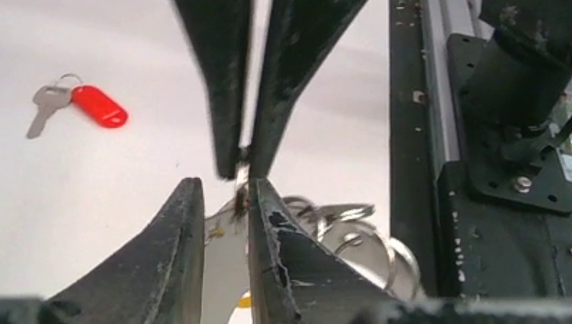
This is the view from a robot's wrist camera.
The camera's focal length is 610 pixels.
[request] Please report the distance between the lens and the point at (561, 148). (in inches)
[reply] The depth is 18.8 inches.
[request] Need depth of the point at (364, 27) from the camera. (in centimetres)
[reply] 56.4 centimetres or so.
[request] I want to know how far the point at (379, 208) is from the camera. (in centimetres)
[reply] Around 40.3 centimetres.
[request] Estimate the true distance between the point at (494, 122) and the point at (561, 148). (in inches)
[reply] Straight line: 2.3 inches.
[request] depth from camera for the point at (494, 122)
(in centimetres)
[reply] About 46.2 centimetres.
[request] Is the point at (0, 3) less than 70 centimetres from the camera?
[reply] yes
